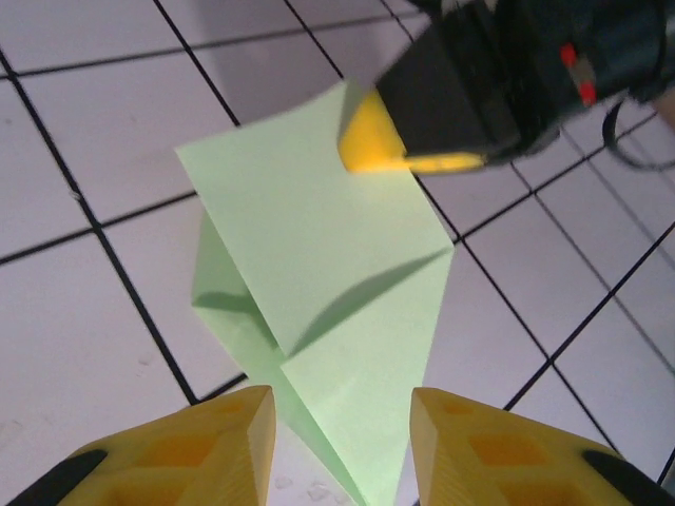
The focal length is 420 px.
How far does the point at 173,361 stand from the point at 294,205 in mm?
92

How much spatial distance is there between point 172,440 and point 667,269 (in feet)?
1.45

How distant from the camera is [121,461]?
0.06m

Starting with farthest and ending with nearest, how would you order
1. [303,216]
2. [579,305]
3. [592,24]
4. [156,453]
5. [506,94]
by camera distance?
[579,305], [303,216], [506,94], [592,24], [156,453]

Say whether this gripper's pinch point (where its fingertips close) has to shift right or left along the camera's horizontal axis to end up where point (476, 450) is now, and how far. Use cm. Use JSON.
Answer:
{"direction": "right", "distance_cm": 2.1}

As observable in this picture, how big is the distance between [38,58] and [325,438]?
25.7 centimetres

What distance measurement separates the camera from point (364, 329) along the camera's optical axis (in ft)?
0.64

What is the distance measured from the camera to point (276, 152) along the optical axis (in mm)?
195

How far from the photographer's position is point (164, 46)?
0.873 feet

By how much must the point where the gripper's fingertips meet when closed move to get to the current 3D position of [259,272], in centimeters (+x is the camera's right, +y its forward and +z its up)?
(-3.5, 9.0, 2.7)

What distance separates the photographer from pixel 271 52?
300 millimetres

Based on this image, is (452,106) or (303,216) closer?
(452,106)

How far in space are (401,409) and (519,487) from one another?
5.83 inches

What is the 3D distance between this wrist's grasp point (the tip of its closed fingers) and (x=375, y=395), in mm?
109

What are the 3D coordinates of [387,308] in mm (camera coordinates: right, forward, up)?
(24, 197, -25)

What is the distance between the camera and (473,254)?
29.1cm

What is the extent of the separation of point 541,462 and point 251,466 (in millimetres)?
47

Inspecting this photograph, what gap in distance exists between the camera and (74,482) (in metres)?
0.06

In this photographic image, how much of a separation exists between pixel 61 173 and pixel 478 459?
22.9 centimetres

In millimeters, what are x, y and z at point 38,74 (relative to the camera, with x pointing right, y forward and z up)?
(-163, 227, 100)

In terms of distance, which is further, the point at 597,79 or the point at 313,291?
the point at 313,291

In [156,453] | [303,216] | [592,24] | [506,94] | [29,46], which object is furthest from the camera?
[29,46]

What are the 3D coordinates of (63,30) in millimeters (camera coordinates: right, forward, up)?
(-161, 244, 133)

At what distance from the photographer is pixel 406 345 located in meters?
0.20

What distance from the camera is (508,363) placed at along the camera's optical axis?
26.3 cm

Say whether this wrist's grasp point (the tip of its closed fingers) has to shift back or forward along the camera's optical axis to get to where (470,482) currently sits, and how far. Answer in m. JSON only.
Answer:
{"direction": "back", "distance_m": 0.036}

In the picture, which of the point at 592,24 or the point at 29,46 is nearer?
the point at 592,24
